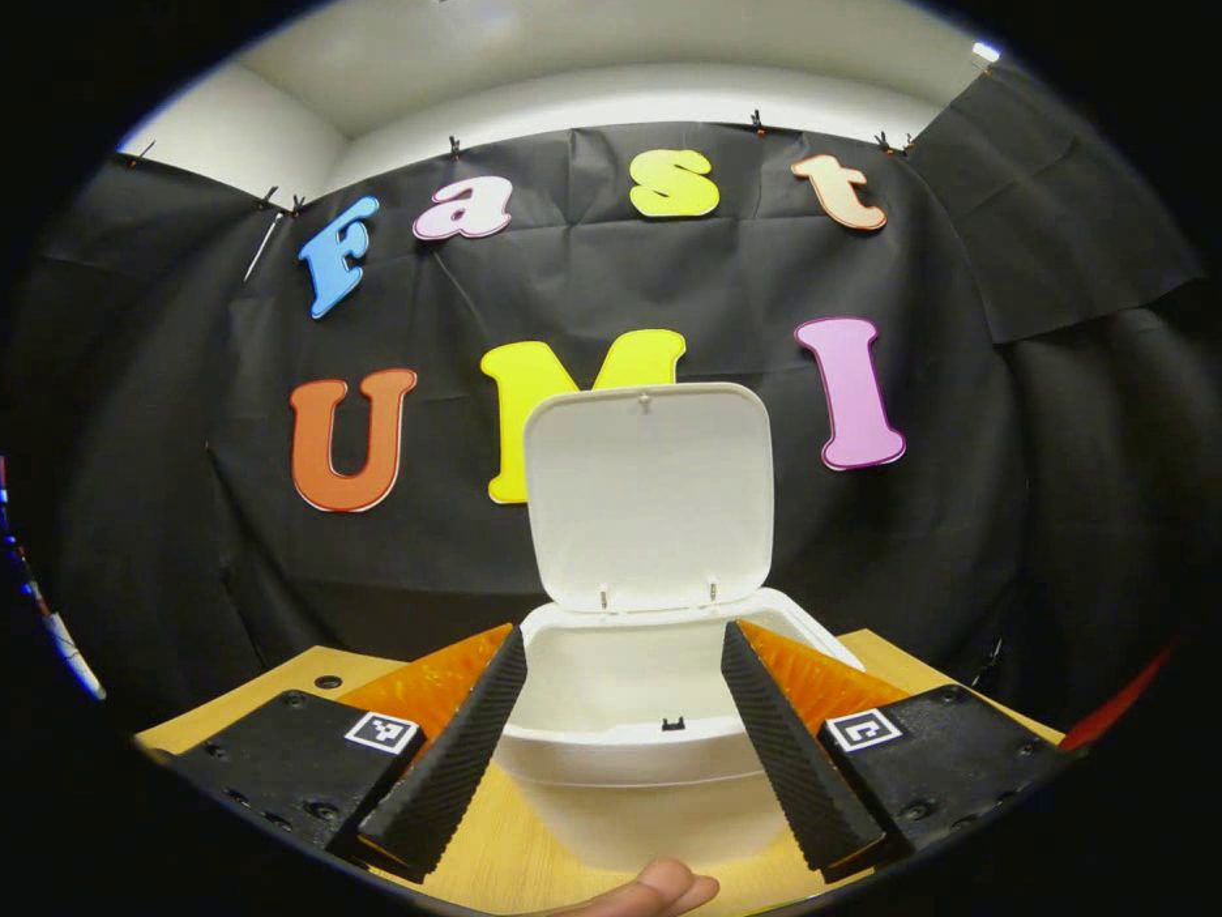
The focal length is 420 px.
From the image, the width of the lid located at 652,490 is estimated at 0.18 m.
The depth of the lid located at 652,490 is 0.29 m.
